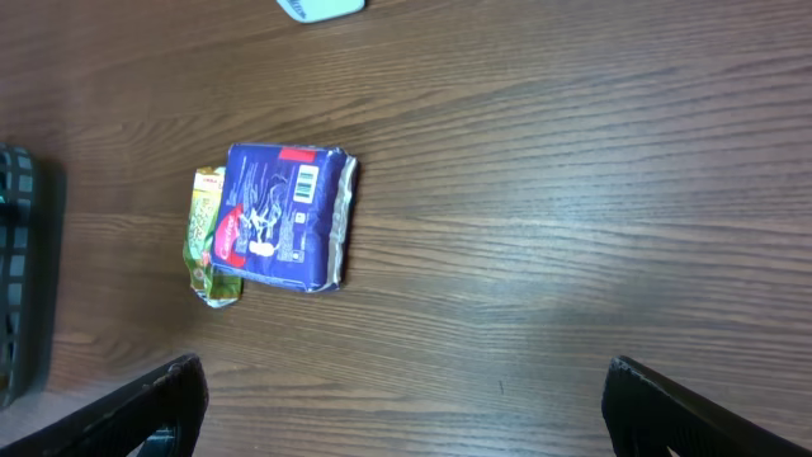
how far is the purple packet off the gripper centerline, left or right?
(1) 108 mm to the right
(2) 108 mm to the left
2
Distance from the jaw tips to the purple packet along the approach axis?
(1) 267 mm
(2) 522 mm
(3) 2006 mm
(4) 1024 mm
1
